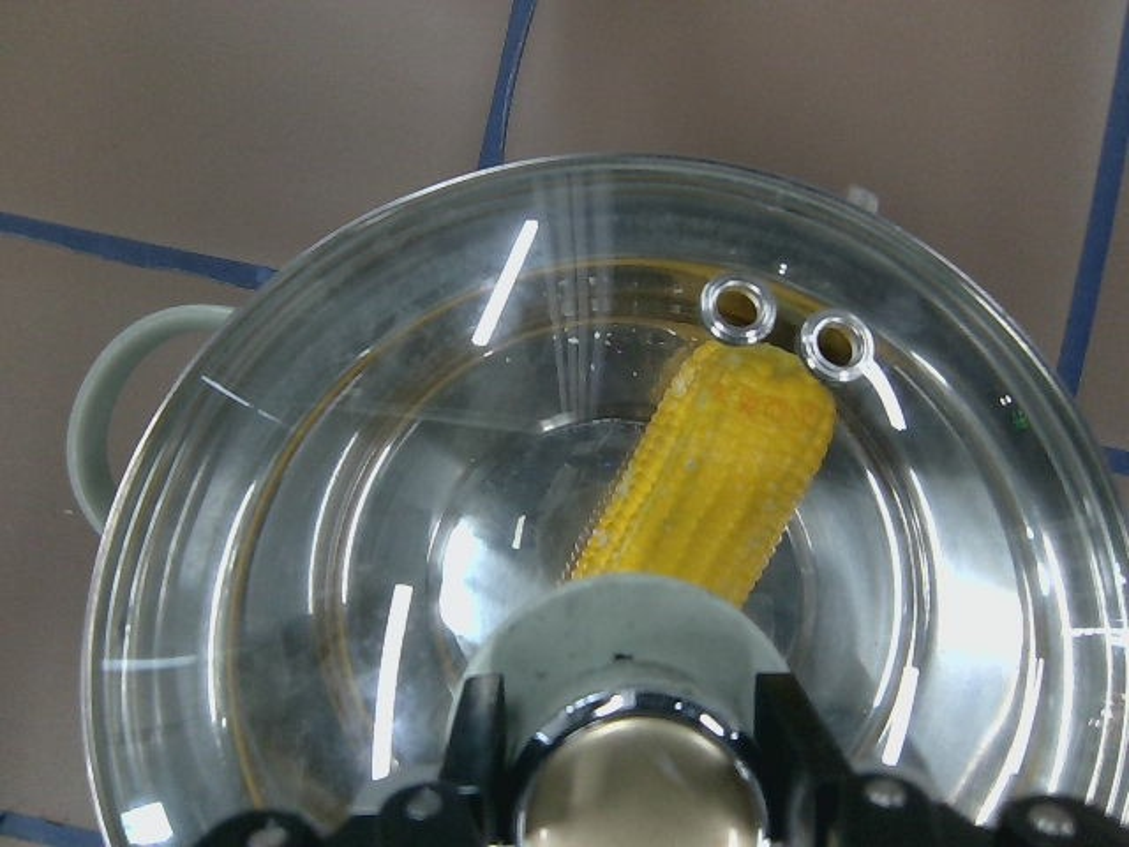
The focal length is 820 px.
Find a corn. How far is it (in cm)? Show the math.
Position in the image: (724, 459)
Edge pixels: (640, 441), (788, 523)
Apparent span = √((788 − 640)² + (523 − 441)²) = 169 px
Real span ≈ 4.8 cm
Depth = focal length × real span / apparent span = 820 × 4.8 / 169 = 23.3 cm
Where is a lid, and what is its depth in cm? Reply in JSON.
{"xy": [351, 530], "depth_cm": 26.3}
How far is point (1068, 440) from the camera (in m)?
0.197
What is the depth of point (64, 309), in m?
0.330
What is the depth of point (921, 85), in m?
0.322
